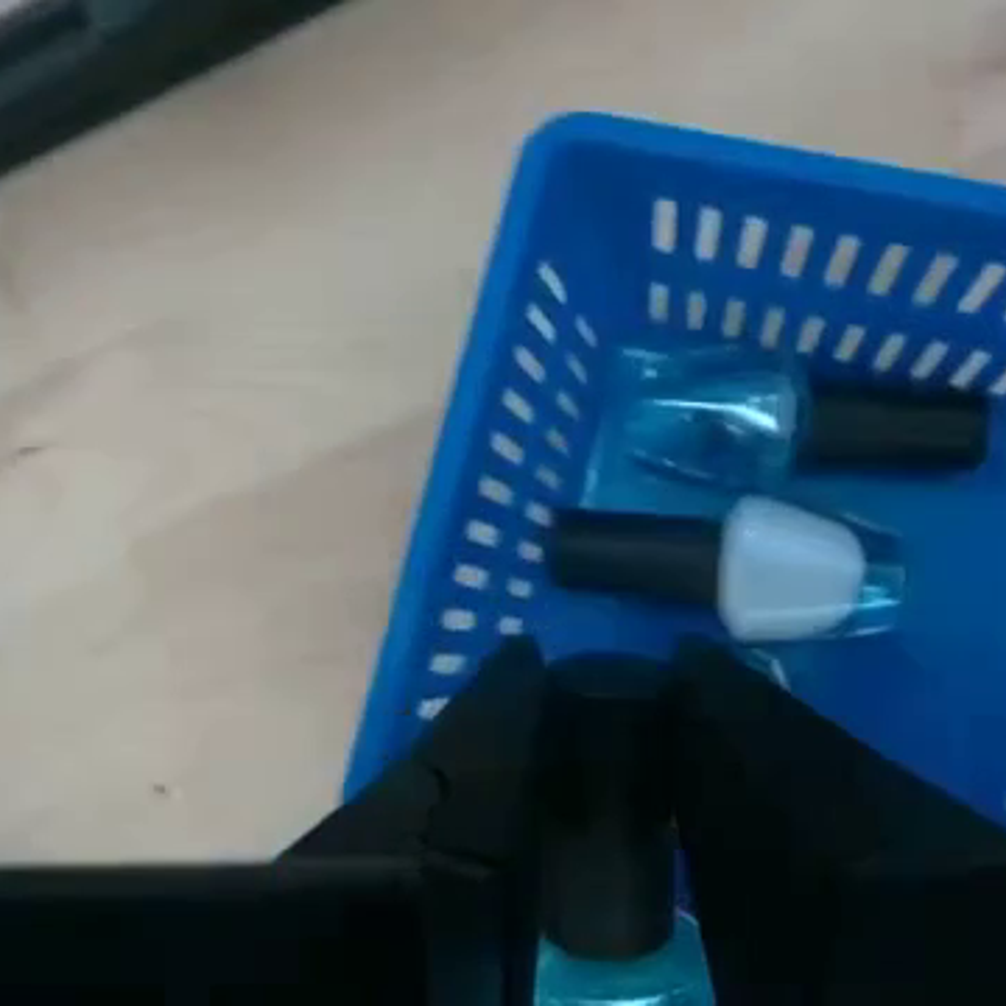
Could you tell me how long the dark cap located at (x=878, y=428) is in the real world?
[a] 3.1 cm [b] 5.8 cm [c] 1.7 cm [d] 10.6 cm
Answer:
a
